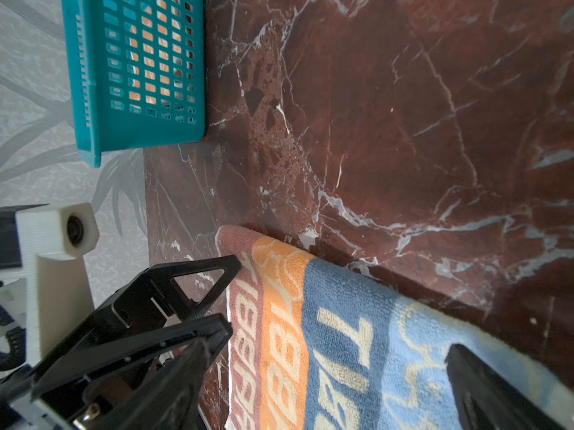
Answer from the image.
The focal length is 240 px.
(1) I need the distance from the fingertips to the teal basket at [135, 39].
Solution: The gap is 0.287 m.
